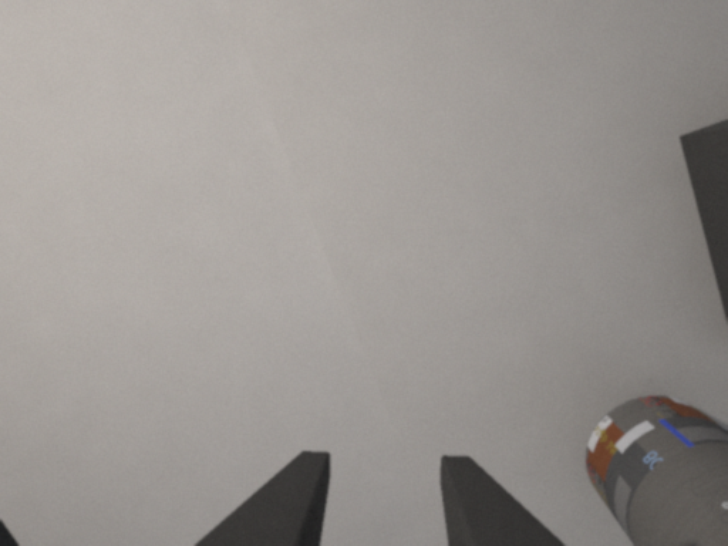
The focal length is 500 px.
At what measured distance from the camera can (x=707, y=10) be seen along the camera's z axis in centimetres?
22.3

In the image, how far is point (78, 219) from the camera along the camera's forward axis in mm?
254

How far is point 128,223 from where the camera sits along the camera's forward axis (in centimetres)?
25.3

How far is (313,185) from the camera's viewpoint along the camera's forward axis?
0.799 ft

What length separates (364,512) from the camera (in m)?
0.276

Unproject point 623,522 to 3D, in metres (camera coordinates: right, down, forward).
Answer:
(0.114, 0.109, 0.219)

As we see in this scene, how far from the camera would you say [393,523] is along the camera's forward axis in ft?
0.908

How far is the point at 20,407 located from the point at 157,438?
0.077 metres

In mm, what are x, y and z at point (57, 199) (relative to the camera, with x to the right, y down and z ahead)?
(-155, -37, 253)

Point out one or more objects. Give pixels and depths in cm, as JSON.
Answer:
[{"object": "can", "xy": [661, 472], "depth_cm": 20.2}]

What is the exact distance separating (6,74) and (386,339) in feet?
0.745

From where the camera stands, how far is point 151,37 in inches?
9.34

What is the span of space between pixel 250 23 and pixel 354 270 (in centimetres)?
12.6

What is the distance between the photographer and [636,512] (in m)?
0.206

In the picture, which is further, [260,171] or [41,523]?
[41,523]

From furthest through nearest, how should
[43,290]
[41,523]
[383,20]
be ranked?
[41,523], [43,290], [383,20]

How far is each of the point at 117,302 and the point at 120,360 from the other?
3.2 cm
